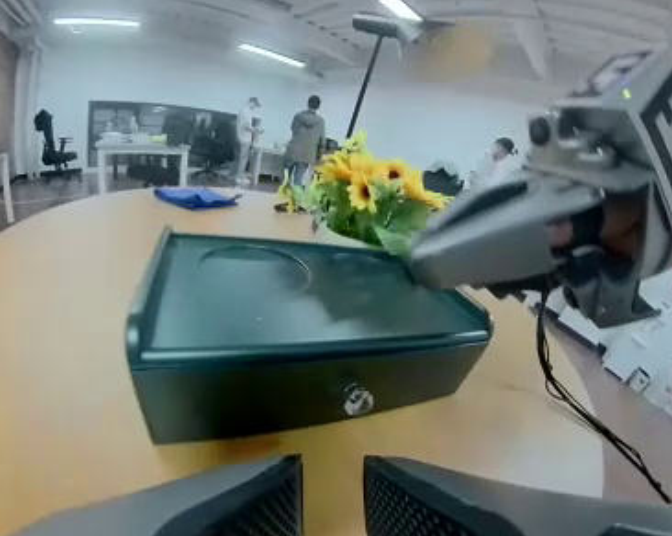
which farther the spot at pixel column 100, row 369 or the spot at pixel column 548, row 261: spot at pixel column 100, row 369
farther from lens, the spot at pixel column 390, row 186 or the spot at pixel column 562, row 169: spot at pixel column 390, row 186
the spot at pixel column 390, row 186 to the spot at pixel column 100, row 369 straight line (cm): 29
depth to the spot at pixel column 173, row 388 (cm): 10
camera depth of the spot at pixel column 513, row 215 (cm): 12
the spot at pixel column 309, row 461 distance from lens (cm): 13
